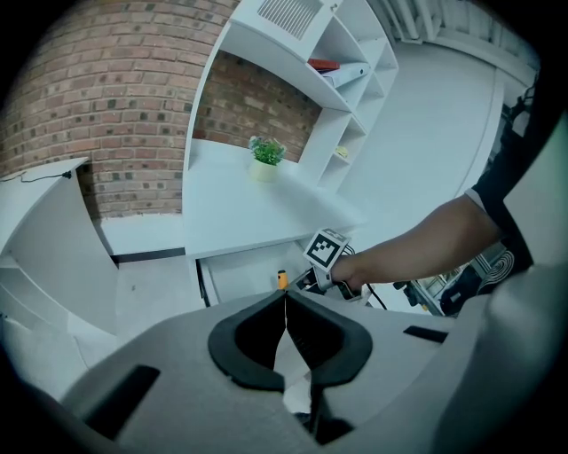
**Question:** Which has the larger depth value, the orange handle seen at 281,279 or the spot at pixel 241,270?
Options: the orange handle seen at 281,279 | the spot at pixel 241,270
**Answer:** the spot at pixel 241,270

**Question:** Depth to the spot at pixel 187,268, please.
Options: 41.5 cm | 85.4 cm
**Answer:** 85.4 cm

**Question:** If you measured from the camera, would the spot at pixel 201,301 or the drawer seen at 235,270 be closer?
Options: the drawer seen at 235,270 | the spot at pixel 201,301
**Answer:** the spot at pixel 201,301

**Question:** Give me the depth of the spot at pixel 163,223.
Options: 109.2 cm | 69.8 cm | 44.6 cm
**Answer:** 69.8 cm

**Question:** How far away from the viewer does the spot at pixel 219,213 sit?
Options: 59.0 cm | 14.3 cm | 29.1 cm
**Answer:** 29.1 cm

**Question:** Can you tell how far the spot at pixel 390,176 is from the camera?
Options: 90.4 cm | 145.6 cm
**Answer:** 90.4 cm

